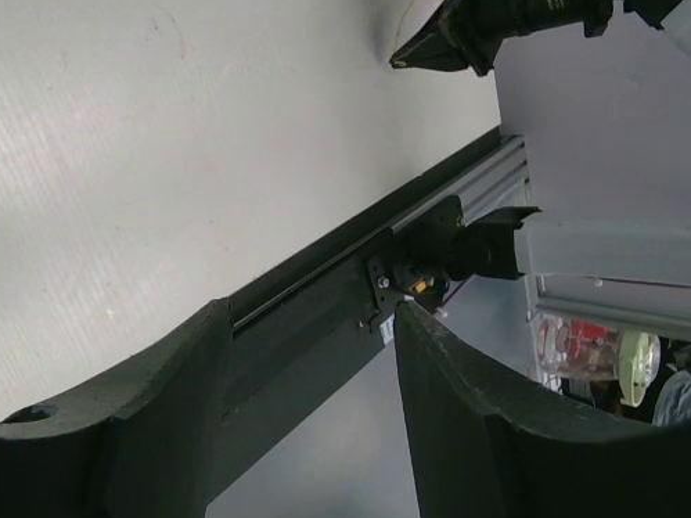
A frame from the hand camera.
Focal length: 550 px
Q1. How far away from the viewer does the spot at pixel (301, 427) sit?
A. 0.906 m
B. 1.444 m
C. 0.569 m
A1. C.

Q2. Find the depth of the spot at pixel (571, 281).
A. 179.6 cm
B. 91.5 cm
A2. B.

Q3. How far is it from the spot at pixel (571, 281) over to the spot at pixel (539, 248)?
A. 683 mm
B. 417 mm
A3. B.

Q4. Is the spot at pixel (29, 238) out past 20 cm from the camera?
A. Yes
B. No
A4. A.

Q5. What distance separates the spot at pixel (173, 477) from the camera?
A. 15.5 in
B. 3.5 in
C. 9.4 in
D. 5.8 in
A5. B.

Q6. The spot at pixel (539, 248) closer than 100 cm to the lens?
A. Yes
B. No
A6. A.

